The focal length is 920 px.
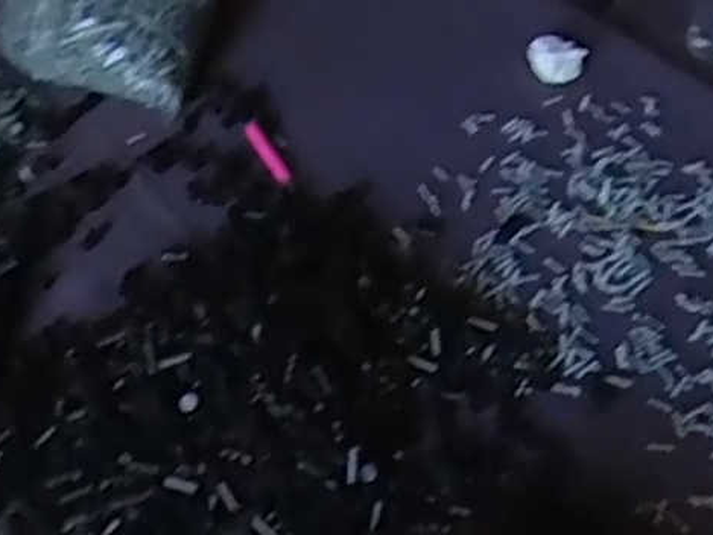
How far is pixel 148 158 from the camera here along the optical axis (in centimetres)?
66.5

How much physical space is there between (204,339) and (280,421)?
2.52 inches

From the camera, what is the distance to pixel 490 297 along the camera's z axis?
0.56m

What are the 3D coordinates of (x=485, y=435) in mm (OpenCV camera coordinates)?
(70, 91, 497)

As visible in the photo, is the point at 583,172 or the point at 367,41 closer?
the point at 583,172

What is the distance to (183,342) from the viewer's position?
50.5cm

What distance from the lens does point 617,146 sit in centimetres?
63.7

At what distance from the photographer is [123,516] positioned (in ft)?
1.53

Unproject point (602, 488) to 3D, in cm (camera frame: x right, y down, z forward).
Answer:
(12.7, 11.4, 47.0)

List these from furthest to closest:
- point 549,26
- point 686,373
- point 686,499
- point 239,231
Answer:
point 549,26 > point 239,231 > point 686,373 > point 686,499

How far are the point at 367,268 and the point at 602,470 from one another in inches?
7.00

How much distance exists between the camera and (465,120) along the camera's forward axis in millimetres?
667

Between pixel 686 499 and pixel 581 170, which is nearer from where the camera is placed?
pixel 686 499

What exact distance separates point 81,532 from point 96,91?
365 millimetres

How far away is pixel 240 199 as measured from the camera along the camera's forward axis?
2.071ft

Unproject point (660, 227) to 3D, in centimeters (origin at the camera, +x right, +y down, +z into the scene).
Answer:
(19.6, -2.6, 58.7)

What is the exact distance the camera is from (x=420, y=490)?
0.47 metres

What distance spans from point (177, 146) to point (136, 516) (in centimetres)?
29.9

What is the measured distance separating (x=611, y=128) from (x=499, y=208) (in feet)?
0.38

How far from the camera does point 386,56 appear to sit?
73.7cm

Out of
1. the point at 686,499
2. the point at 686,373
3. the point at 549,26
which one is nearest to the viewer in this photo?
the point at 686,499

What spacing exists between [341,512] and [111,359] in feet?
0.51

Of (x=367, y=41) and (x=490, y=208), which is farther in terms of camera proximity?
(x=367, y=41)
